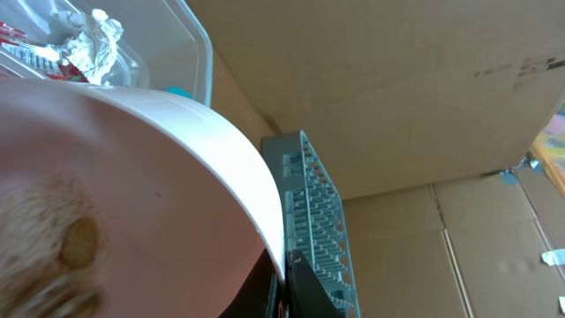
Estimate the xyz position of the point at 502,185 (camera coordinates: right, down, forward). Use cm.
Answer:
(86.9, 10.3, 112.4)

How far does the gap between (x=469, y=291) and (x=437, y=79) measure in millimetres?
796

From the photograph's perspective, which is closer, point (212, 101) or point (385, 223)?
point (212, 101)

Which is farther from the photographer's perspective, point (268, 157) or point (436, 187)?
point (436, 187)

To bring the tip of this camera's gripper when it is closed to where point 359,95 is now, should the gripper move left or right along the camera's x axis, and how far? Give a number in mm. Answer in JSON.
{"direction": "right", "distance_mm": 195}

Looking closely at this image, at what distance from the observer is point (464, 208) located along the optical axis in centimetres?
114.4

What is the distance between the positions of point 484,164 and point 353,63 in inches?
30.55

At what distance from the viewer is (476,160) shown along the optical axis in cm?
104.3

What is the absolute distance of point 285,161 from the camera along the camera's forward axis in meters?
0.679

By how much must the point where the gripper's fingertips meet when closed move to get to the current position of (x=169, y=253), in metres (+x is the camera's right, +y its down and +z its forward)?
(-0.059, 0.015, 0.055)

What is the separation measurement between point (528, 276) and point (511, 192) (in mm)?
304

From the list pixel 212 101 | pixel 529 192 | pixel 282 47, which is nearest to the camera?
pixel 212 101

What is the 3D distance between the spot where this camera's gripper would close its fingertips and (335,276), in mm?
917

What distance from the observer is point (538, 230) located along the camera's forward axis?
1.025 metres

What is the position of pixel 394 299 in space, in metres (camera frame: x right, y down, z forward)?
(0.421, 0.528, 1.082)

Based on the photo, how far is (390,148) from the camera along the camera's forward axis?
37.17 inches

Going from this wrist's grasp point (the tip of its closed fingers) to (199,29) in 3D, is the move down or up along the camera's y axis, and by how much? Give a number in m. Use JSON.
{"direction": "up", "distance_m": 0.179}

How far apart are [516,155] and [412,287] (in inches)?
24.25

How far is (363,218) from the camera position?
4.185ft

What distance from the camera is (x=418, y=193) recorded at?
4.056ft

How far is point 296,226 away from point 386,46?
0.426 m

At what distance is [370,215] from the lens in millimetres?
1270

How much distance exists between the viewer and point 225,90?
1.949ft

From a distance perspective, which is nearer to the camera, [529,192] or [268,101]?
[268,101]

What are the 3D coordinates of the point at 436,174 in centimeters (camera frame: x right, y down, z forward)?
(60.0, 5.7, 111.7)

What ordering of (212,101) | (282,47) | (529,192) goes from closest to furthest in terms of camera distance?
(212,101) < (282,47) < (529,192)
